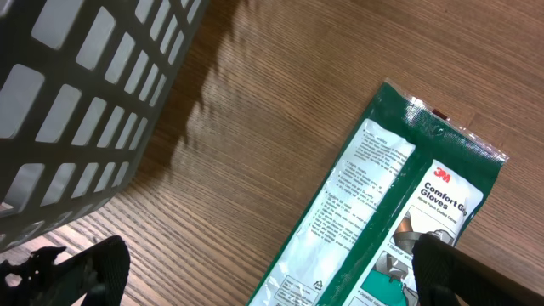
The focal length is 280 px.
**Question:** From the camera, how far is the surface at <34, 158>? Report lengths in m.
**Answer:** 0.122 m.

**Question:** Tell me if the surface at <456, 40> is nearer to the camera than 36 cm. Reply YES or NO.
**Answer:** YES.

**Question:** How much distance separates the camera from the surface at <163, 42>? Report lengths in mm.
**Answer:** 198 mm.

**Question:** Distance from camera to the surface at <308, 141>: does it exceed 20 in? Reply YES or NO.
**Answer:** NO.

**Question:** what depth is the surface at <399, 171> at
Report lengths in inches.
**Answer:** 9.7 in.

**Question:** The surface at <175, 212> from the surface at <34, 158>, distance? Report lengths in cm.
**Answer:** 14.4 cm.

